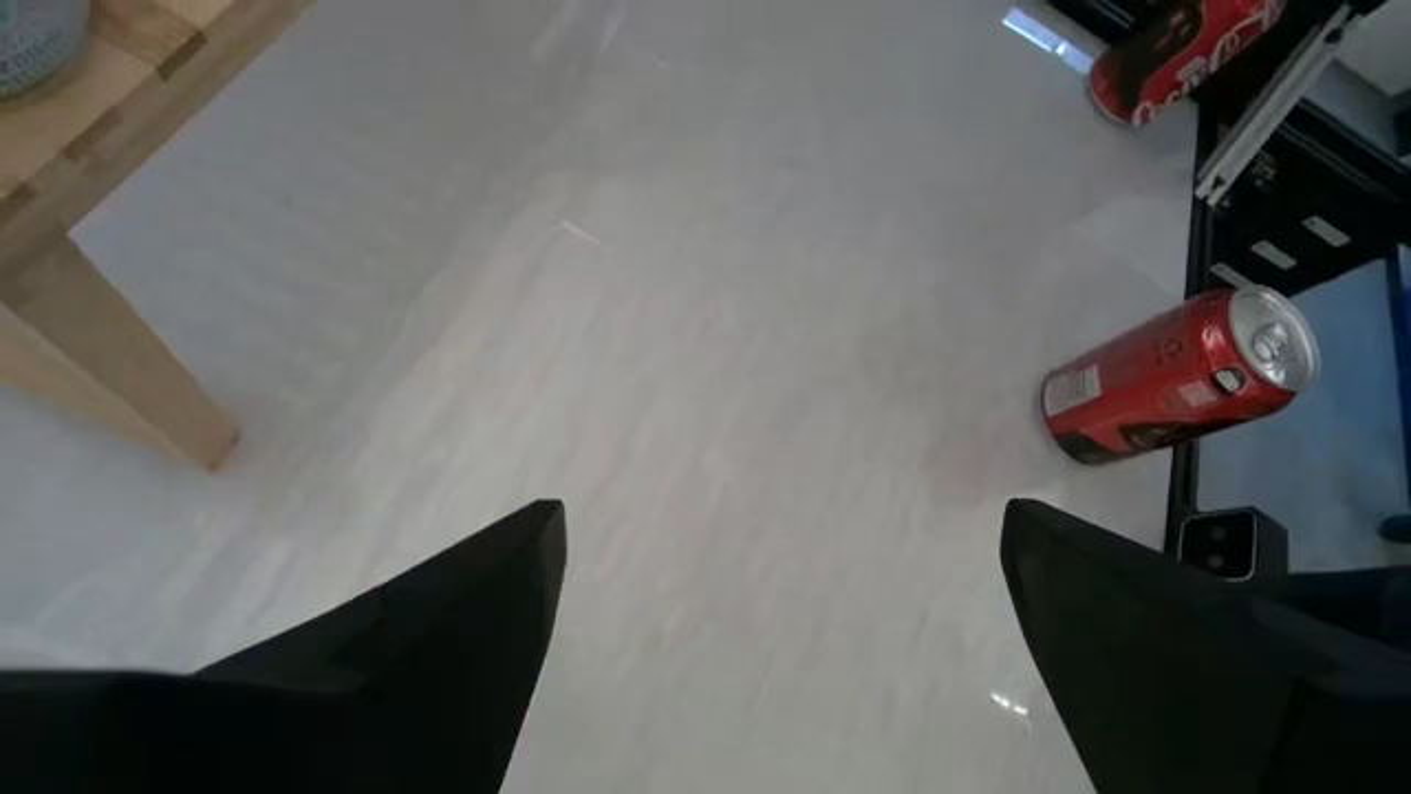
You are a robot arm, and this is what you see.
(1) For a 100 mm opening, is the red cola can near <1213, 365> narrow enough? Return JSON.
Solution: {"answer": true}
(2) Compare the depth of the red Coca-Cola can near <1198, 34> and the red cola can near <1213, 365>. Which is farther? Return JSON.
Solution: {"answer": "red Coca-Cola can"}
